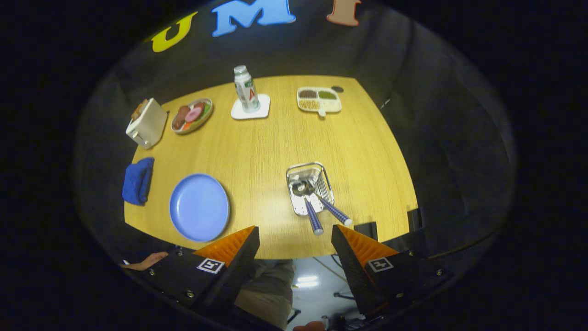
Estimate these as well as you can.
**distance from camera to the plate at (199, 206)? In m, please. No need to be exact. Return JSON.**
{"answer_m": 0.33}

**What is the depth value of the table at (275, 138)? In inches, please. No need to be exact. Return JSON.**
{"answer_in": 17}

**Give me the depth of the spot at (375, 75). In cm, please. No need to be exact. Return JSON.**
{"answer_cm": 54}

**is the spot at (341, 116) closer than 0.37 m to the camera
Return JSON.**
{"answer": false}

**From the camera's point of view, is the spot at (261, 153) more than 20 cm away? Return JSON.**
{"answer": true}

